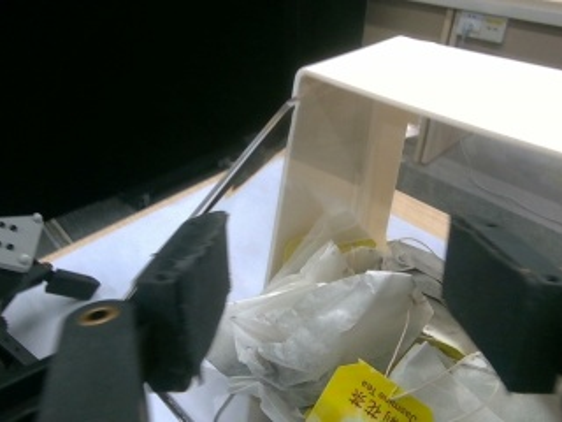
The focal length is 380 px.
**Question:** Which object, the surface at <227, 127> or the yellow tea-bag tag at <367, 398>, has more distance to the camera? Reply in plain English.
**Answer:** The surface at <227, 127> lies farther out.

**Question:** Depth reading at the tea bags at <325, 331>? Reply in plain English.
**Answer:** It's roughly 10.3cm from the lens.

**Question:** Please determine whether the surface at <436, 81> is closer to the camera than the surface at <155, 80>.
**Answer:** Yep

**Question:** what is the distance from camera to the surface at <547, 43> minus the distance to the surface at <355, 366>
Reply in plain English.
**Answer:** The gap is 109.1cm.

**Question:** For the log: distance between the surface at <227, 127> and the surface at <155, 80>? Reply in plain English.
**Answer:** They're about 32.9cm apart.

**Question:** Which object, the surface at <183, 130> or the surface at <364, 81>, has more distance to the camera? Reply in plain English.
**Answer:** Looks like the surface at <183, 130>.

